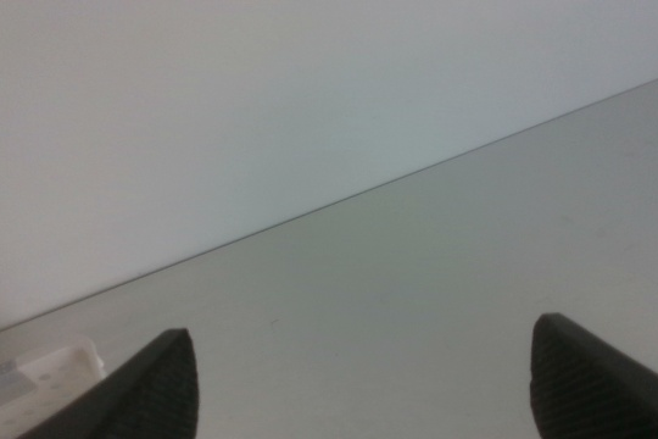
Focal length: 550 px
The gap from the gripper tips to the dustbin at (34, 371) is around 38.4 cm.
